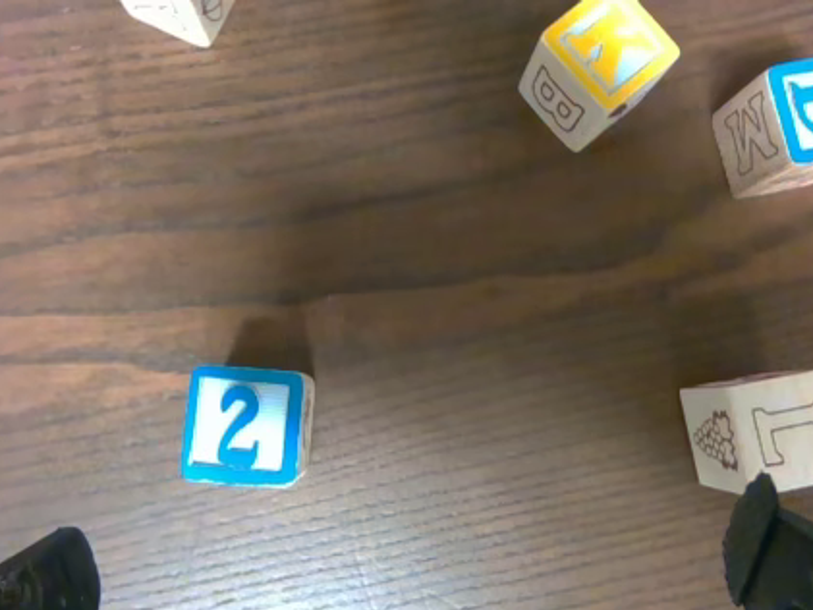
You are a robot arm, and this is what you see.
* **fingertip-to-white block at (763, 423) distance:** 0.12 meters
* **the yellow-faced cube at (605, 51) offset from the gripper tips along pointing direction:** 0.13 meters
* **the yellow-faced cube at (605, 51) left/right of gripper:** right
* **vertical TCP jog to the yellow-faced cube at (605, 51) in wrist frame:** 0.07 meters up
